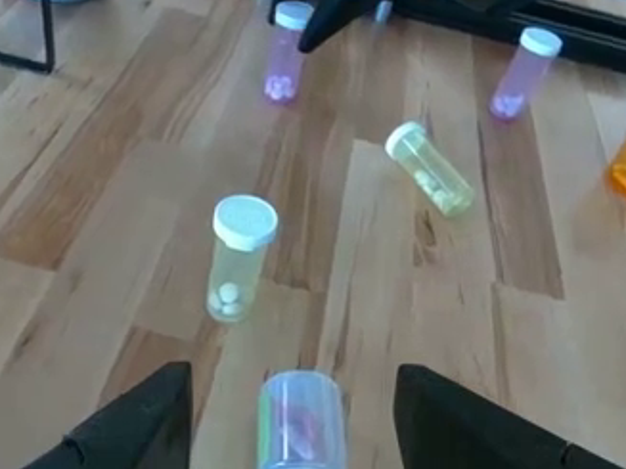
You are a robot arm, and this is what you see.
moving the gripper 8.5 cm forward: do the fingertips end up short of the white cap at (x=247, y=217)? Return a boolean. true
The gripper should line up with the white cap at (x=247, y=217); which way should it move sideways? left
